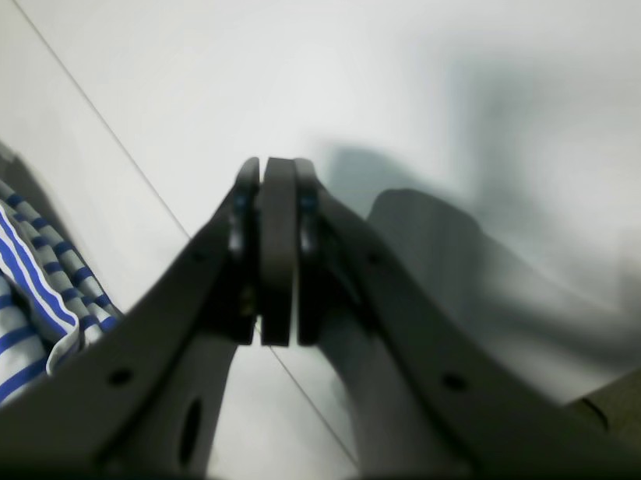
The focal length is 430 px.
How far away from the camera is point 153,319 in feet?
0.218

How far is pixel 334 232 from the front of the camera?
91mm

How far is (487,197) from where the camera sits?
0.495 feet

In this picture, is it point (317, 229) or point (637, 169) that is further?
point (637, 169)

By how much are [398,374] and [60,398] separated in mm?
45

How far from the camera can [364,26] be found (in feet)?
0.510

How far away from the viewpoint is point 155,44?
0.187m

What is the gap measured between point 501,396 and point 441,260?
0.340 feet

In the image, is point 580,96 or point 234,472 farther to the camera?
point 234,472

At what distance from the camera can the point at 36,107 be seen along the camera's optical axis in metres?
0.220

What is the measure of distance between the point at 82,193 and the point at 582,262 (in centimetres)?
22.4

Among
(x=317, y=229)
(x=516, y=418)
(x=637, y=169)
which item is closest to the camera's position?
(x=516, y=418)

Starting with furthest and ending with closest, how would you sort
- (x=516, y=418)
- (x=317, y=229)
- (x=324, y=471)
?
(x=324, y=471) > (x=317, y=229) > (x=516, y=418)

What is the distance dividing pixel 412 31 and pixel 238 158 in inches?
3.27

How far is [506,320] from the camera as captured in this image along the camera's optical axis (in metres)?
0.155

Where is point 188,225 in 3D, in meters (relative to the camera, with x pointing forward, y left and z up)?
(0.195, 0.062, 0.007)

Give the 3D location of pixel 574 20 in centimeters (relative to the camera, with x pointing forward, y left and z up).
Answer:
(13.5, -7.7, 6.7)

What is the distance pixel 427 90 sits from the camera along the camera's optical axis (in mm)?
152

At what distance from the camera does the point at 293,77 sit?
6.59 inches

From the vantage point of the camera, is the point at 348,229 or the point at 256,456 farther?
the point at 256,456

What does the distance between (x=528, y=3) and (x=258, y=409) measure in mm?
190

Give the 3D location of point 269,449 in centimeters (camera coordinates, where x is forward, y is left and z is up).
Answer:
(19.9, 2.4, -9.7)

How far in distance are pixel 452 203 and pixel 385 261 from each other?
80 millimetres
